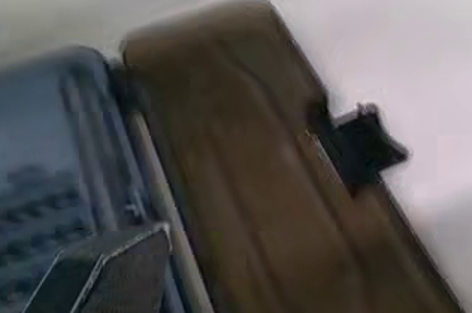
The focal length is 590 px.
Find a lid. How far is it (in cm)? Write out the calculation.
Location: (280, 207)
Edge pixels: (189, 239), (407, 156)
Span in pixels = sqrt((407 - 189)^2 + (239 - 156)^2) = 233 px
Physical span: about 9.5 cm
Distance = focal length * physical span / span in pixels = 590 * 9.5 / 233 = 24.1 cm
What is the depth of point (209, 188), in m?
0.242
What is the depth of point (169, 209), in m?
0.240
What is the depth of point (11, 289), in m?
0.212
